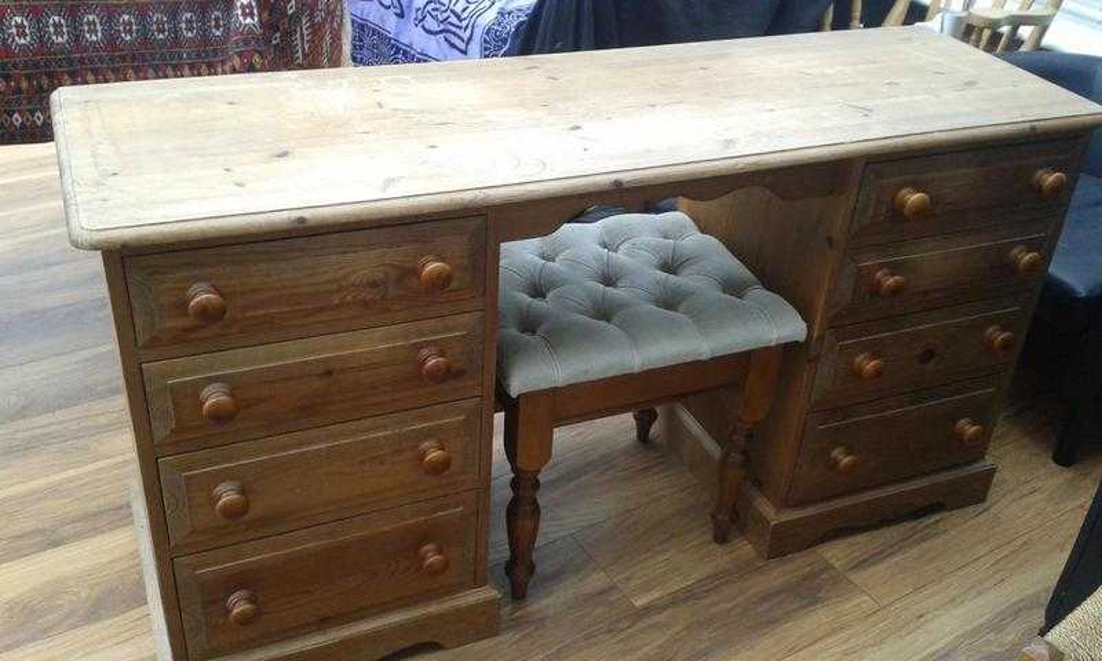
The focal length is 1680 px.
Which of these two is further from the camera: the drawer front at (307,285), the tufted seat cushion? Answer: the tufted seat cushion
please estimate depth for the desk plinth base at (831,511)
[feet] Answer: 8.8ft
From where this photo was taken, how far away is the drawer pedestal at (883,332) (feet)? Answer: 8.3ft
How long would a straight line from the stool wooden frame at (639,401) to the desk plinth base at (831,511) be (feet)? Answer: 1.4ft
